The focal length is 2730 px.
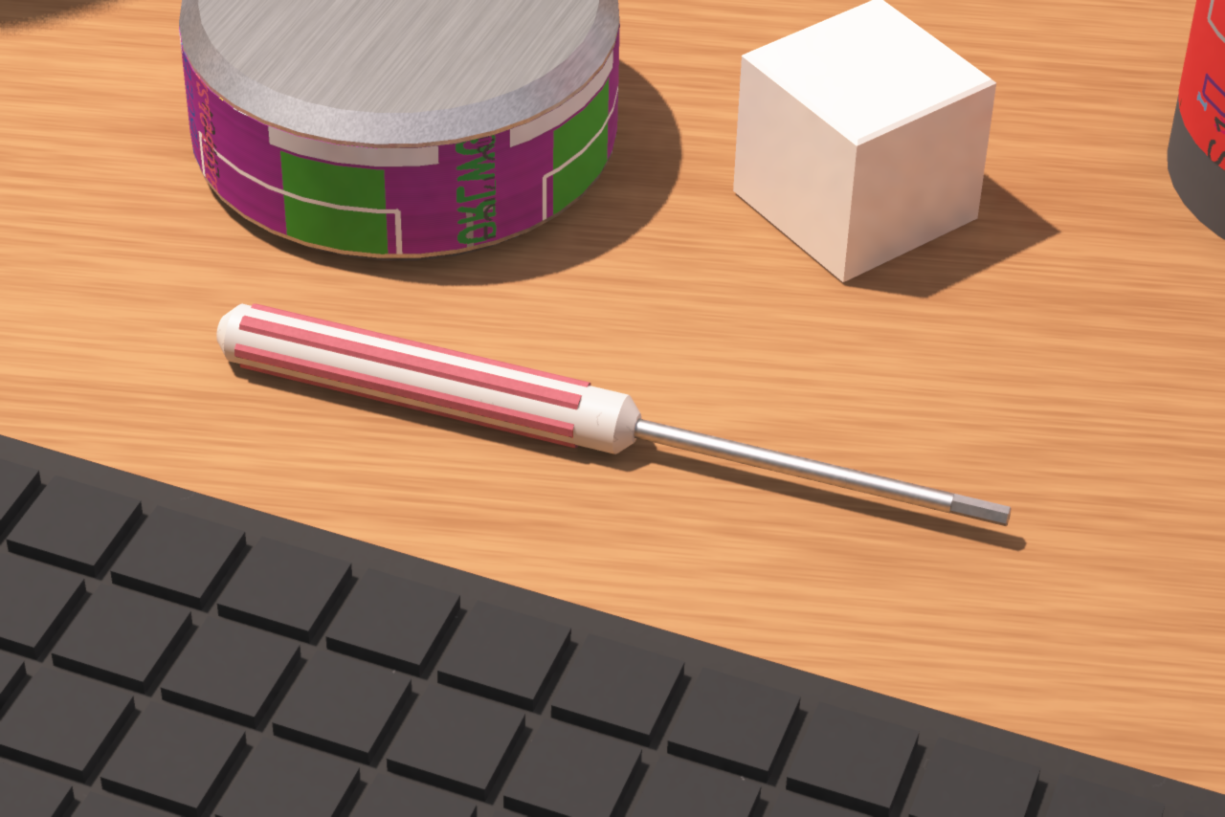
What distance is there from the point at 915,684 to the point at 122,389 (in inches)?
6.06

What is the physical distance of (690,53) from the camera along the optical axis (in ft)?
1.88

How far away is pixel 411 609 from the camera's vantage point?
43.2 centimetres

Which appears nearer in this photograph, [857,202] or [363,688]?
[363,688]

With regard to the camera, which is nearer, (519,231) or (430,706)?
(430,706)

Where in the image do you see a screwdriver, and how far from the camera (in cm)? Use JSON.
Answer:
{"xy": [515, 399], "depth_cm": 48.0}

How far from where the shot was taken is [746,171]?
1.744 ft

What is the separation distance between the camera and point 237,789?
40.5 centimetres

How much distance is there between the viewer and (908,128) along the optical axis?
503 millimetres

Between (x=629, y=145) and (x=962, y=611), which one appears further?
(x=629, y=145)

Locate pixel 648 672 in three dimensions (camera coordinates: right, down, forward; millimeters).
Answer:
(6, 41, 424)

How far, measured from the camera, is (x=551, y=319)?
51.0 centimetres

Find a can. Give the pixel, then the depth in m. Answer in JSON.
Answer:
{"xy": [401, 117], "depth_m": 0.498}

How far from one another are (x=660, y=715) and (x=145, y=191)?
0.18 meters

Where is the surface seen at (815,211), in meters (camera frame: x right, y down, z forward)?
(0.038, -0.037, 0.517)

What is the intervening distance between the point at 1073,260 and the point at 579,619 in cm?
14.4

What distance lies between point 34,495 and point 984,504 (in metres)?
0.16

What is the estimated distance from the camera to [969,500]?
46.7 cm

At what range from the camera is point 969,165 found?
1.711 ft
